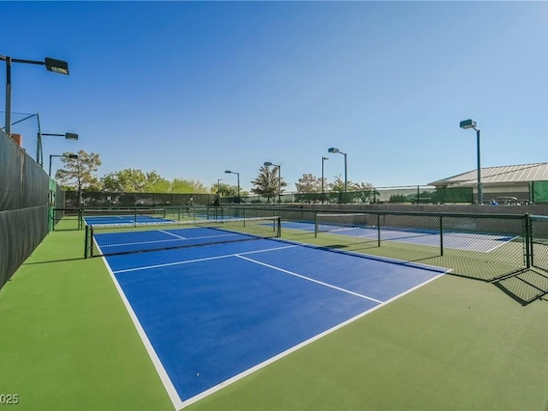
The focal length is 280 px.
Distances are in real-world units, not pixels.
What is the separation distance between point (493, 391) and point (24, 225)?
10.6 m

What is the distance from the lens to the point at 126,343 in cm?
379

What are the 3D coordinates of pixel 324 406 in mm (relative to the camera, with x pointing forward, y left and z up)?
(2612, -467, -1858)

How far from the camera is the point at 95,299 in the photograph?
556 cm

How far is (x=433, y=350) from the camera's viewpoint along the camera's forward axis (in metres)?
3.57

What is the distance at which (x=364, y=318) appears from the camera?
4555 mm

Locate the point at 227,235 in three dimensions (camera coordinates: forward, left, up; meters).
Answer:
(15.21, 2.52, -1.64)

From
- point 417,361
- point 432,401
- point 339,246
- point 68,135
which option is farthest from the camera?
point 68,135

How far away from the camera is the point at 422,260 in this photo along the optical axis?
355 inches

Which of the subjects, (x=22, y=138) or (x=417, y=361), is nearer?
(x=417, y=361)

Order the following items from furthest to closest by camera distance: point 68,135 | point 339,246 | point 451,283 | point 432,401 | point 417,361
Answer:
point 68,135
point 339,246
point 451,283
point 417,361
point 432,401

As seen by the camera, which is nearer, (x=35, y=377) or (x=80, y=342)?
(x=35, y=377)

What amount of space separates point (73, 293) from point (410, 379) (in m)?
6.35

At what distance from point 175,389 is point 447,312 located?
4.43m

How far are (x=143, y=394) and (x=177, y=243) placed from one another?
10335 millimetres

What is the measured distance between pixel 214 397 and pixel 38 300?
16.0ft

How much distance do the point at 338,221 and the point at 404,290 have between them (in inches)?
712

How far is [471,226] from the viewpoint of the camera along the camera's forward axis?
710 inches

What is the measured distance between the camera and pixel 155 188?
222 feet

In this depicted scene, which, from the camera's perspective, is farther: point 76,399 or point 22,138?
point 22,138

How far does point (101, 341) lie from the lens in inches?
152

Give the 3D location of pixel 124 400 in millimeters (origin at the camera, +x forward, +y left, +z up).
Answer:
(2679, 1416, -1856)

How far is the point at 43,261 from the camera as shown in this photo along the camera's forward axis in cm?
896
